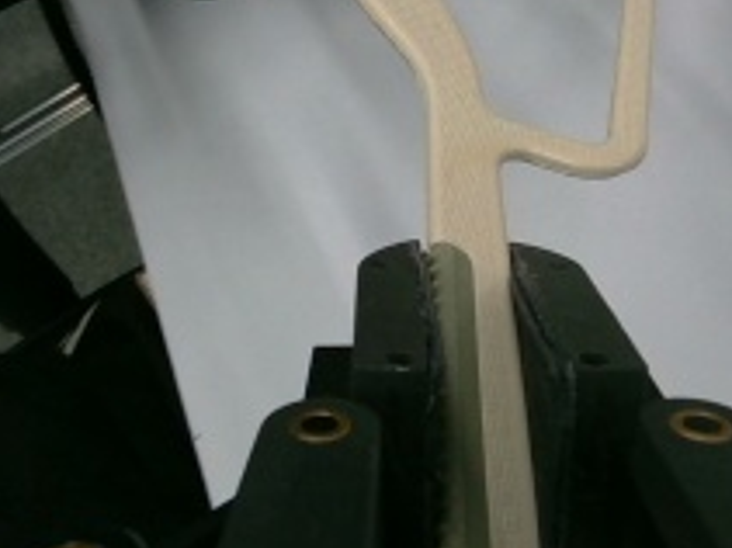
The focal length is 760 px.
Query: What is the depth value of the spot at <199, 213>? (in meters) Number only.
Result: 0.303
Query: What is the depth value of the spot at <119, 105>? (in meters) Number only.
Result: 0.351
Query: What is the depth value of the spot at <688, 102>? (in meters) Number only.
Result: 0.251
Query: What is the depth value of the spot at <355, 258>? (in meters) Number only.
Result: 0.268
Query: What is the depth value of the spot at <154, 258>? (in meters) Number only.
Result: 0.300
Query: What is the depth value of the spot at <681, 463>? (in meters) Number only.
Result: 0.062
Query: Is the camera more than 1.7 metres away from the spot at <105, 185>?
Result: nope
